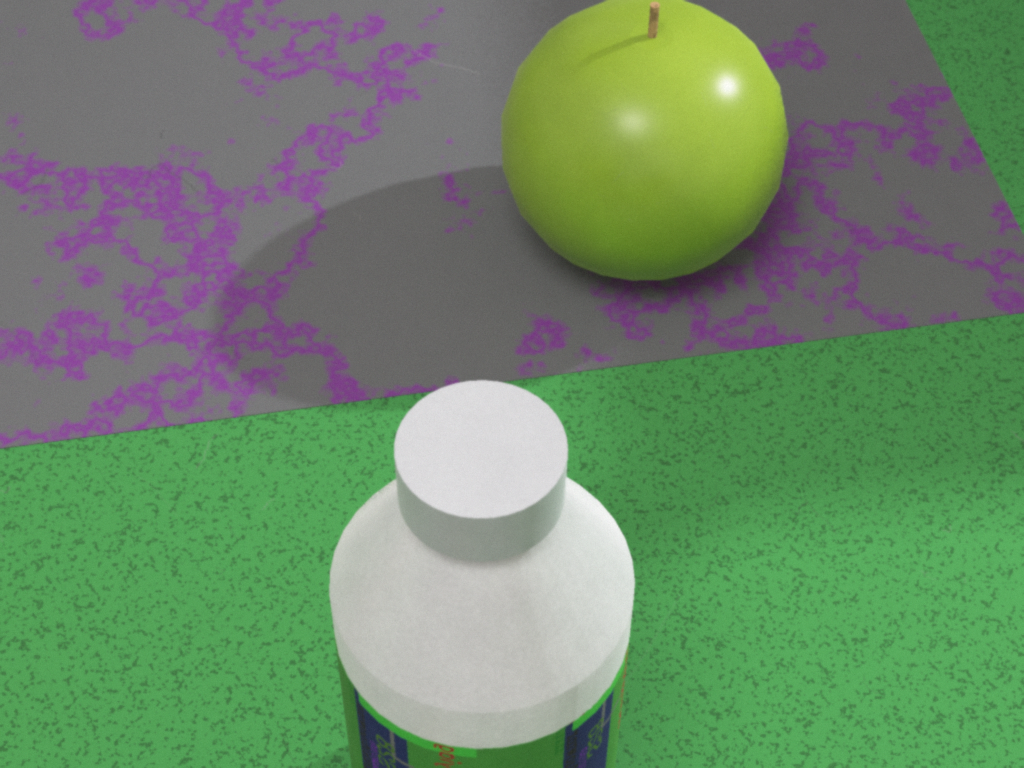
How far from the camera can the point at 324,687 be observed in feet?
1.409

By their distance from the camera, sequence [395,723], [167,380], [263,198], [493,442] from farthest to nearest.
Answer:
1. [263,198]
2. [167,380]
3. [395,723]
4. [493,442]

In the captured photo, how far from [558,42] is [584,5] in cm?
12.1

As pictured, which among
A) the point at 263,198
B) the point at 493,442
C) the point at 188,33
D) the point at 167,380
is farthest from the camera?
the point at 188,33

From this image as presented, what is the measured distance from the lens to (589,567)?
325 mm

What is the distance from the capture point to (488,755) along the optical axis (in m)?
0.333

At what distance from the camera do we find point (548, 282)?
0.514 m

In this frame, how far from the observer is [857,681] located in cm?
43.2

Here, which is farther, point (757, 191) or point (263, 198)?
point (263, 198)

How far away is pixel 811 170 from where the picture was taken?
54.5cm

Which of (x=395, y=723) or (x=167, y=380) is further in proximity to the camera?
(x=167, y=380)

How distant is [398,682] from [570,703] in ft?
0.106

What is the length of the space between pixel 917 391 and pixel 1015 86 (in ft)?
0.447

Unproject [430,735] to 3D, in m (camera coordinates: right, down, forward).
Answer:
(-0.015, 0.065, 0.331)

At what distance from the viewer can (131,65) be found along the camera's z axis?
0.573 m

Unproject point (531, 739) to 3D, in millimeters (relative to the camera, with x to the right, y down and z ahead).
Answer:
(4, 66, 332)

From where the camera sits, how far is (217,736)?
1.381 ft

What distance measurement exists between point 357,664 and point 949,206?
0.281 metres

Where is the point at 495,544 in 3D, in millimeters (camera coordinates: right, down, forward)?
(-3, 27, 305)

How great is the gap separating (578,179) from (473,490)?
0.182 meters

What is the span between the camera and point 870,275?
517 mm

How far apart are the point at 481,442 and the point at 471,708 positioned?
0.050m
